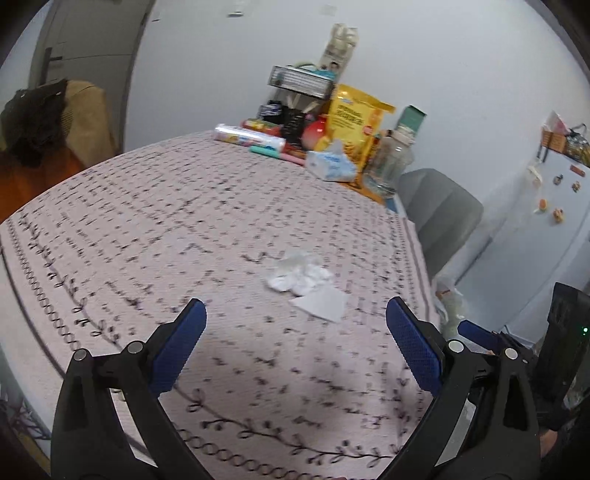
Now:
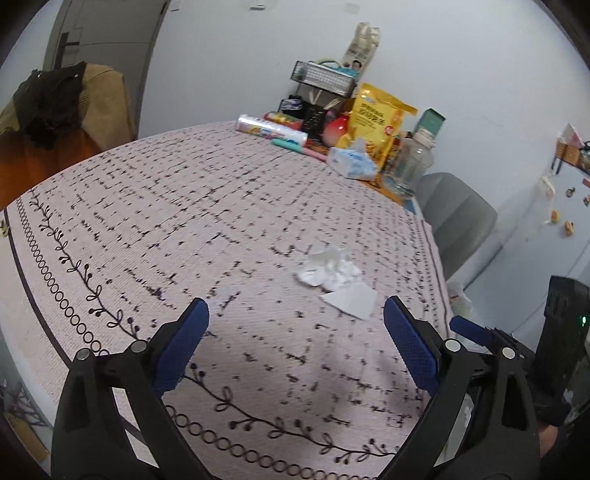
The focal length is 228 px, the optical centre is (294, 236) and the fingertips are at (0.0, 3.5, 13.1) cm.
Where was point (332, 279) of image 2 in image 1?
[300, 283]
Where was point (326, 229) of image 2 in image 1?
[299, 234]
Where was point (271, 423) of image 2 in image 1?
[241, 424]
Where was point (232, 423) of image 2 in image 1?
[203, 423]
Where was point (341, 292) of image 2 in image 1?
[311, 296]
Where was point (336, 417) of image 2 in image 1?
[307, 418]
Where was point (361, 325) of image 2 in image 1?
[333, 327]
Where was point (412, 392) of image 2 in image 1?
[390, 393]
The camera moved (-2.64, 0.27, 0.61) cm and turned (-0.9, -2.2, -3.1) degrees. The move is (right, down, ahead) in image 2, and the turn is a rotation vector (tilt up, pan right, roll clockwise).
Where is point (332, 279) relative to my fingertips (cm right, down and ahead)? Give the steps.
Match in image 1: (300, 283)
Lens distortion: small
Corrected for the turn = (300, 283) rotated by (0.9, 2.2, 3.1) degrees = (306, 280)
Parallax in x = 306 - 332 = -26 px
Pixels from centre = 306 - 294 = 12 px
Depth = (focal length * move right - pixels from centre * move ahead) / parallax = (228 * (-2.64) - 12 * 0.61) / (-26) = (-601.92 - 7.32) / (-26) = -609.24 / (-26) = 23.4 cm
Right of the camera = (x - centre x) * depth / focal length = (332 - 294) * 23.4 / 228 = 3.9 cm
Down from the camera = (y - centre y) * depth / focal length = (279 - 236) * 23.4 / 228 = 4.4 cm
Offset = (right, down, depth) - fingertips = (3.9, 4.4, 23.4) - (0.0, 3.5, 13.1) = (3.9, 0.9, 10.3) cm
Would the fingertips close on that exact spot? no
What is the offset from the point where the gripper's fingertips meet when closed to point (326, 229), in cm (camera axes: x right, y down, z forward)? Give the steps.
Match in image 1: (299, 234)
Lens distortion: small
Corrected for the turn = (299, 234) rotated by (0.9, 2.2, 3.1) degrees = (308, 231)
Parallax in x = 308 - 326 = -18 px
Pixels from centre = 308 - 294 = 14 px
Depth = (focal length * move right - pixels from centre * move ahead) / parallax = (228 * (-2.64) - 14 * 0.61) / (-18) = (-601.92 - 8.54) / (-18) = -610.46 / (-18) = 33.9 cm
Right of the camera = (x - centre x) * depth / focal length = (326 - 294) * 33.9 / 228 = 4.8 cm
Down from the camera = (y - centre y) * depth / focal length = (229 - 236) * 33.9 / 228 = -1.0 cm
Offset = (right, down, depth) - fingertips = (4.8, -1.0, 33.9) - (0.0, 3.5, 13.1) = (4.8, -4.5, 20.8) cm
Would the fingertips close on that exact spot? no
